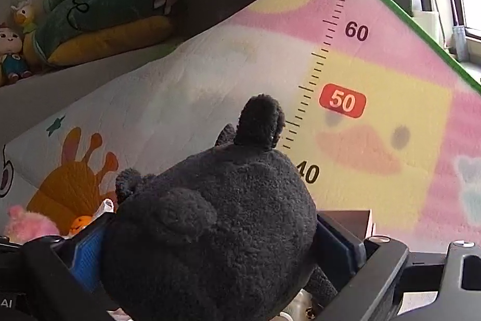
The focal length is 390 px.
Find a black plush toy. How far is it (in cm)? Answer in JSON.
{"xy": [208, 238], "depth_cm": 9.6}
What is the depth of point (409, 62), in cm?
45.0
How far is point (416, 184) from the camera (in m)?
0.39
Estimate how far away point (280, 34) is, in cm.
51.5
